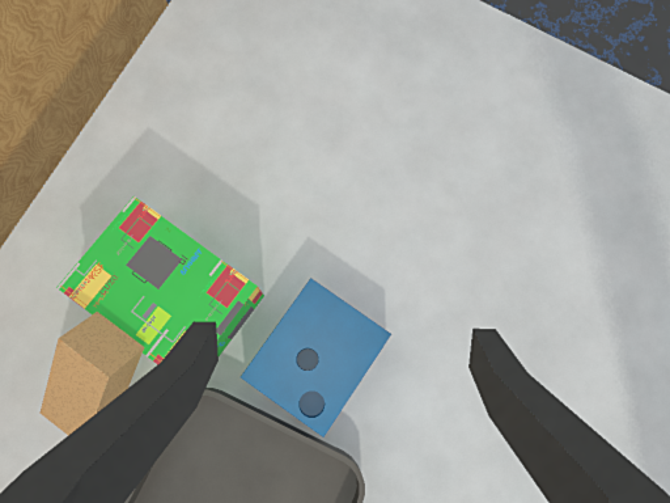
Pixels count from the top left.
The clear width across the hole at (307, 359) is 0.019 metres.
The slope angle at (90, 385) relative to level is 45°.
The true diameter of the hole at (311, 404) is 0.021 metres.
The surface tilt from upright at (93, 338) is 45°.
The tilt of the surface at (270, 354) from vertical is 90°.
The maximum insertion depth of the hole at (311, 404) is 0.017 metres.
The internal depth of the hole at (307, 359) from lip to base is 0.028 metres.
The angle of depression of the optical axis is 78°.
